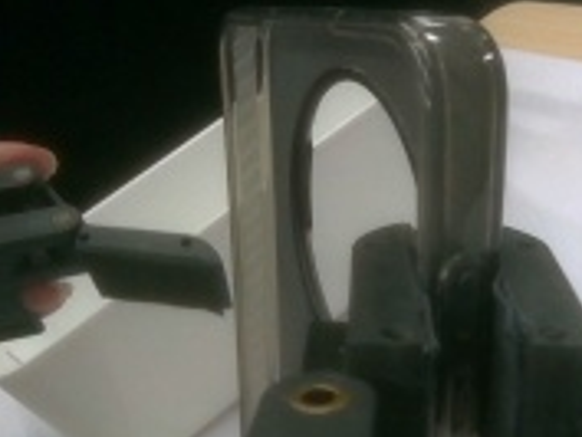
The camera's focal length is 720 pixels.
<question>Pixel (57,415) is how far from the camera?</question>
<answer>12.6 in.</answer>
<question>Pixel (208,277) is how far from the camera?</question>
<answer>7.6 in.</answer>
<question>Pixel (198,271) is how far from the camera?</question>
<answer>7.6 in.</answer>
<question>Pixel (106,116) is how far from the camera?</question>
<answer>35.7 in.</answer>
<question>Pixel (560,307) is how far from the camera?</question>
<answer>3.1 in.</answer>
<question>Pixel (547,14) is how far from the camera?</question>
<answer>22.8 in.</answer>
